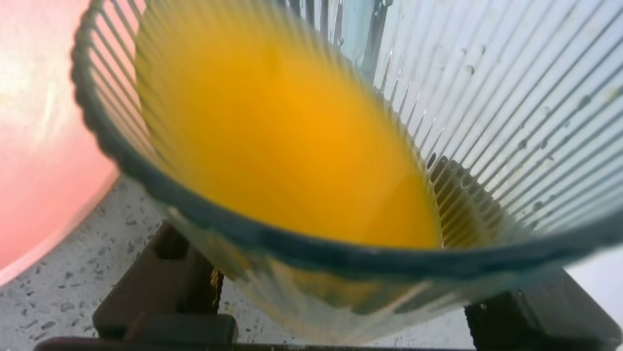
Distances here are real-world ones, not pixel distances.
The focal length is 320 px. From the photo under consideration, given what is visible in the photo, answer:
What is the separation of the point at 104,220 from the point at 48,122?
0.048m

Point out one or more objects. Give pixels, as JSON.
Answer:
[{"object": "liquid", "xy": [291, 146]}, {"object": "cup", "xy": [506, 116]}, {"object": "pink bowl", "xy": [40, 185]}]

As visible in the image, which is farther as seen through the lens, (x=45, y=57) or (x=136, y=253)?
(x=136, y=253)

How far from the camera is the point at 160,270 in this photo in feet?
0.247

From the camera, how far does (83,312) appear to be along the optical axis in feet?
0.416

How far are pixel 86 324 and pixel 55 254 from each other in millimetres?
31

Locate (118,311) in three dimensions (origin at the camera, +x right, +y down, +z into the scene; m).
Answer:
(-0.040, 0.028, 0.065)

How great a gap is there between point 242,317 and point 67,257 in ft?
0.299

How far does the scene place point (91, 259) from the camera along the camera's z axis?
0.133 metres

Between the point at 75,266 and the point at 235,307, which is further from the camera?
the point at 235,307

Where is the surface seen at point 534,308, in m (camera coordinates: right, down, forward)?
(0.050, 0.029, 0.069)

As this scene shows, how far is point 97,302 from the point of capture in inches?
5.17

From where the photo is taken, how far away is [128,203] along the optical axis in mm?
150

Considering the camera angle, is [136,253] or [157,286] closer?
[157,286]

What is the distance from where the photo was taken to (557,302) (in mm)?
70

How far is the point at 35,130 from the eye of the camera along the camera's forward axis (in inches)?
4.38

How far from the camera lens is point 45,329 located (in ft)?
0.386
